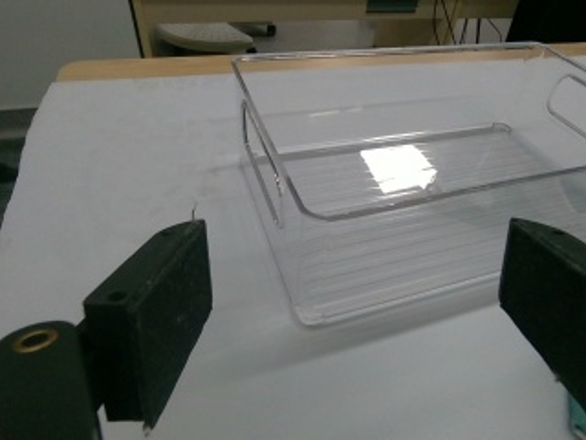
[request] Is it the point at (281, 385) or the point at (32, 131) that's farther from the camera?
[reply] The point at (32, 131)
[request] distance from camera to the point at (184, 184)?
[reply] Roughly 27.9 cm
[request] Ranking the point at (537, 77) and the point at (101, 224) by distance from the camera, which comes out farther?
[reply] The point at (537, 77)
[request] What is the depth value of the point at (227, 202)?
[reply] Roughly 26.8 cm
